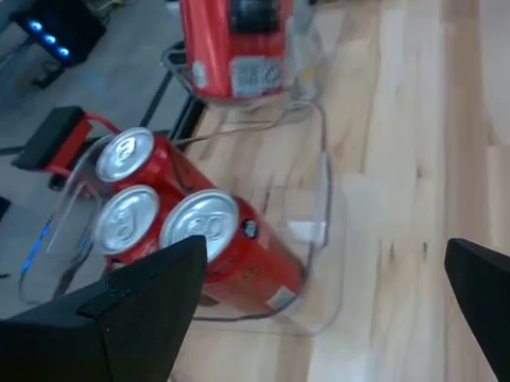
How much should the hand move in the plane perpendicular to the gripper's axis to point right at the red can @ (255, 277)? Give it in inches. Round it.
Answer:
Left 1in and down 3in
Is the fingertip distance to the silver can @ (128, 152) shorter than 19in?
Answer:
Yes
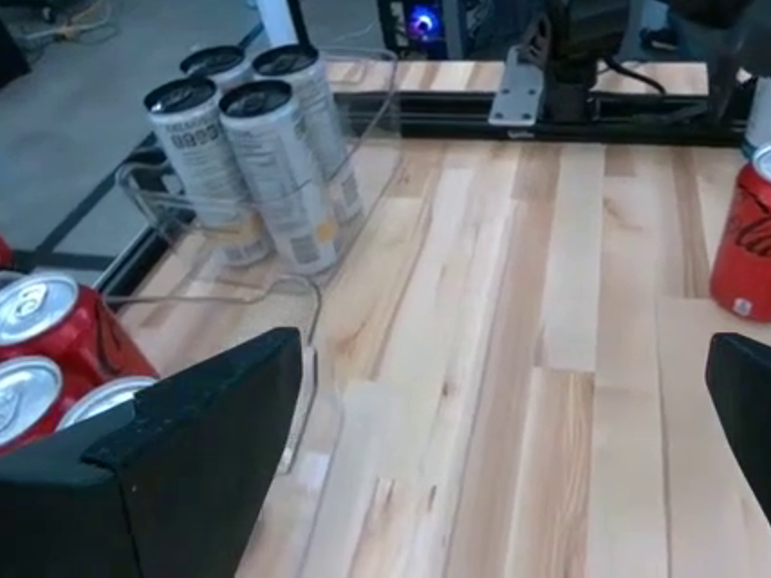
How much should the hand move in the plane perpendicular to the gripper's axis to point right at the red soda can @ (6, 409)? Give it in inches. Round it.
Answer:
Left 9in and down 4in
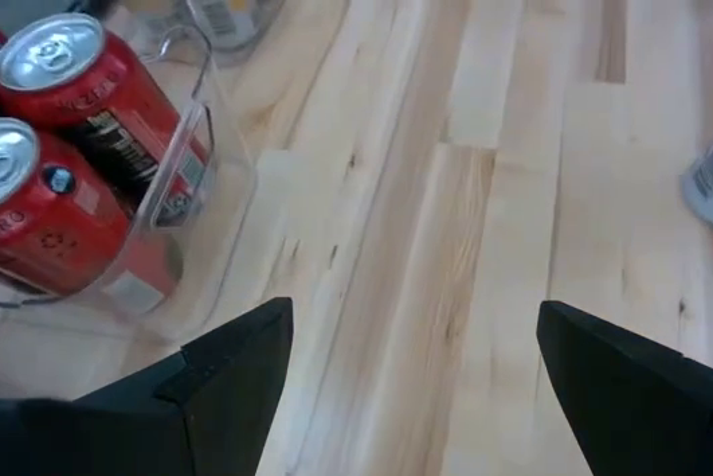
How much should the hand move in the plane perpendicular to the gripper's axis to point right at the red can @ (73, 81)? Give it in inches. Round it.
Answer:
Left 6in and up 2in
